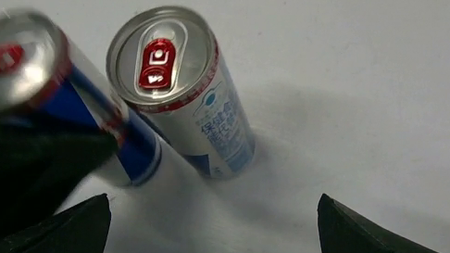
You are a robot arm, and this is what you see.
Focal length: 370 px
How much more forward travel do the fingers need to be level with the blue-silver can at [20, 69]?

approx. 4.9 cm

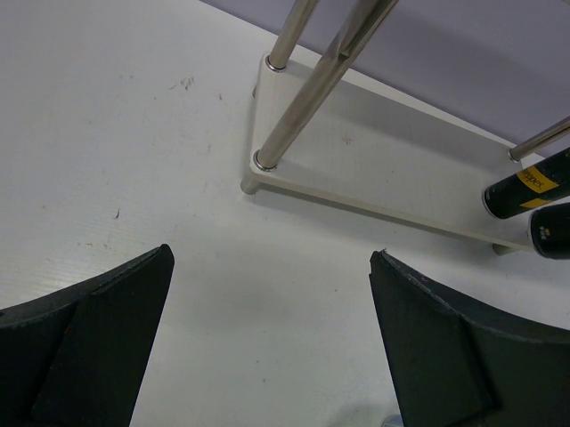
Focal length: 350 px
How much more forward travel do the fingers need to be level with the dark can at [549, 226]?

approx. 12.7 cm

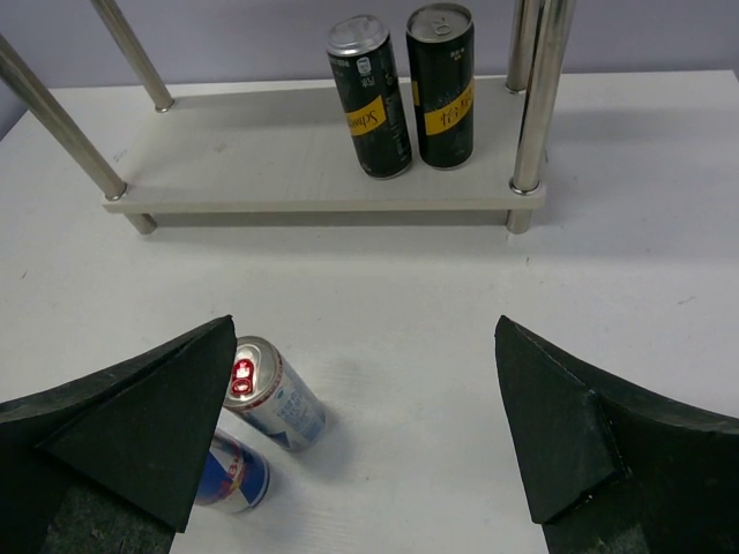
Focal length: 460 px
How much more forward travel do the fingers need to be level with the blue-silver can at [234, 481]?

approx. 1.2 cm

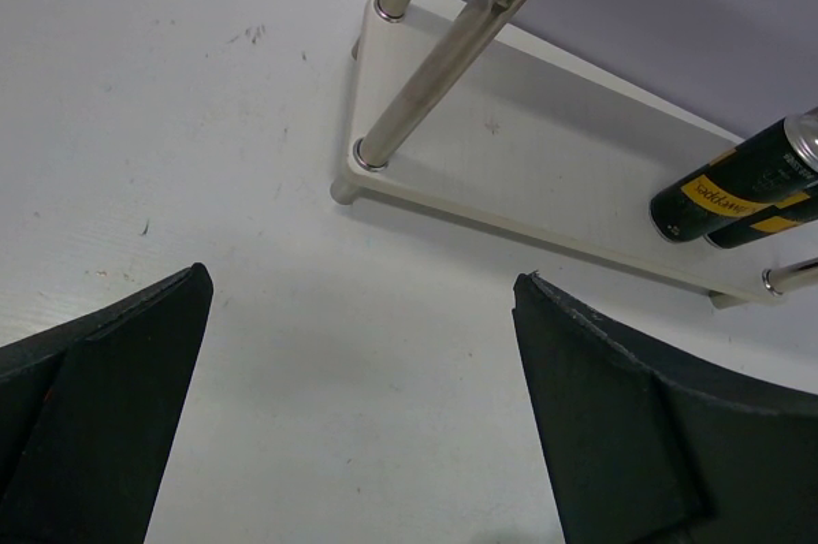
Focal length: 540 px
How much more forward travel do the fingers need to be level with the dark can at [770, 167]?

approx. 21.9 cm

